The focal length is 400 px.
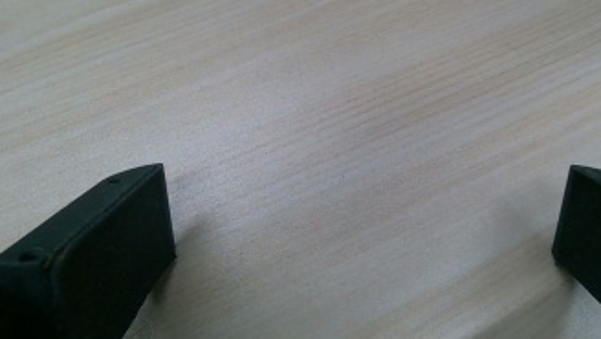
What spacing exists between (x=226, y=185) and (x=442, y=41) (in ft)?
0.268

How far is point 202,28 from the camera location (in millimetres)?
131

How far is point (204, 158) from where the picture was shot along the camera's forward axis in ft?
0.367

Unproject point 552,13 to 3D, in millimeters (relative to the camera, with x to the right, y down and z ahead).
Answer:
(85, -53, 127)

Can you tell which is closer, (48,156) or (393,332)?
(393,332)

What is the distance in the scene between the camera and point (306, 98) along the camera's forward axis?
118 millimetres

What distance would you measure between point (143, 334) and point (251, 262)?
29mm

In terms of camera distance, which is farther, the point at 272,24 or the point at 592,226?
the point at 272,24

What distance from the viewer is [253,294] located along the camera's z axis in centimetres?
9.7

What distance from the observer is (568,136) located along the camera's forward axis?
0.356 ft

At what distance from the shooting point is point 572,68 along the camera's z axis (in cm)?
11.8

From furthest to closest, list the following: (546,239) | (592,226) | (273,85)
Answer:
1. (273,85)
2. (546,239)
3. (592,226)

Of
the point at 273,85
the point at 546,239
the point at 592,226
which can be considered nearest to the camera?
the point at 592,226

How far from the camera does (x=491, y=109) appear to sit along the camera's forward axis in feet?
0.372

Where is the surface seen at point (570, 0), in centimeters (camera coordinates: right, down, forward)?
(9.4, -5.8, 12.9)

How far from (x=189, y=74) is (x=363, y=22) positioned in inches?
2.30

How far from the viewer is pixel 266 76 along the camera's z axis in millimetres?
122

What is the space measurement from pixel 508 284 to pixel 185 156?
9.0 centimetres

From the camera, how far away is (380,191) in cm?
10.5

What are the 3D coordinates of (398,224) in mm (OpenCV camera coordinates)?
(25, 14, 101)

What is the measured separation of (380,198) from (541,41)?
78mm

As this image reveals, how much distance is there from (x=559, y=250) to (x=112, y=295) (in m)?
0.096

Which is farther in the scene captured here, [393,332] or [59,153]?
[59,153]
